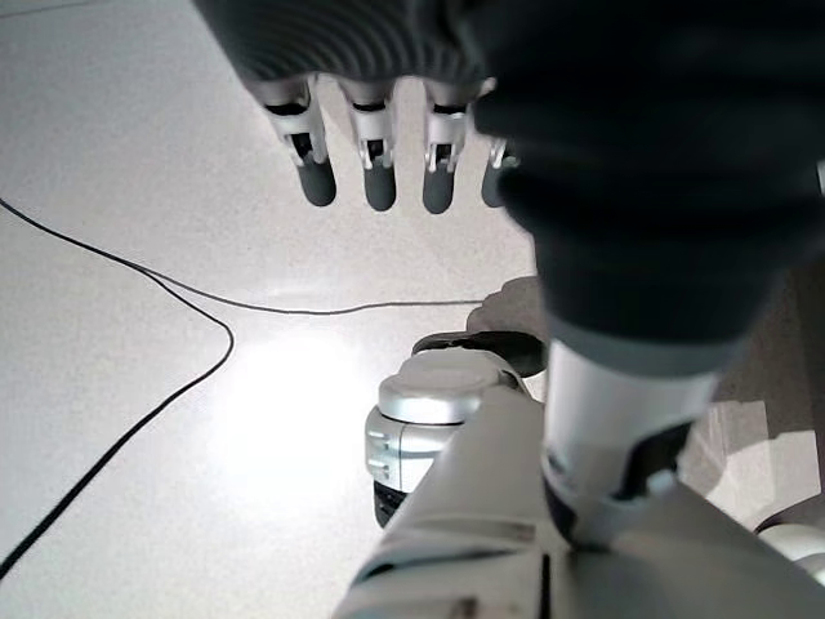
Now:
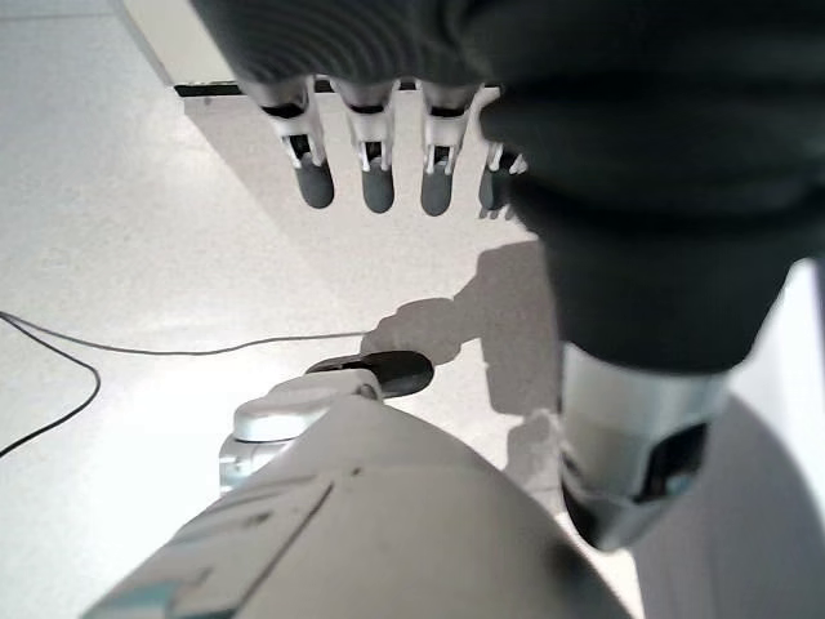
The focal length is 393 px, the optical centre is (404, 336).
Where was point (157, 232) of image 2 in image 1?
[281, 202]
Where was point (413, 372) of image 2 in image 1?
[527, 353]
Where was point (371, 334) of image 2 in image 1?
[479, 311]
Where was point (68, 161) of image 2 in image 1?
[204, 133]
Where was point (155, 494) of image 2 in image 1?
[278, 446]
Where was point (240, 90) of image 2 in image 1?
hidden
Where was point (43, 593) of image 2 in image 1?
[185, 521]
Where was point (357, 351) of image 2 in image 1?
[465, 326]
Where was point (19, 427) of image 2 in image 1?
[171, 381]
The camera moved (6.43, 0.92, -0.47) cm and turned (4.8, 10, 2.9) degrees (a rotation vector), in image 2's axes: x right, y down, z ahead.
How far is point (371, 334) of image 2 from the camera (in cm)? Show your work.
In image 1: (479, 311)
Lens distortion: small
Corrected for the turn = (479, 311) rotated by (-4.8, -10, -2.9) degrees = (409, 342)
Disparity in x = 409 - 371 = 38 px
Pixels from centre = 409 - 404 = 5 px
Depth = (focal length · move right - pixels from centre · move ahead) / disparity = (393 · 6.43 - 5 · (-0.47)) / 38 = (2526.99 - (-2.35)) / 38 = 2529.34 / 38 = 66.6 cm
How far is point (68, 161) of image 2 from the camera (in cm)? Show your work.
In image 1: (204, 133)
Lens distortion: too large to triangulate
Depth by eye ≈ 65.8 cm
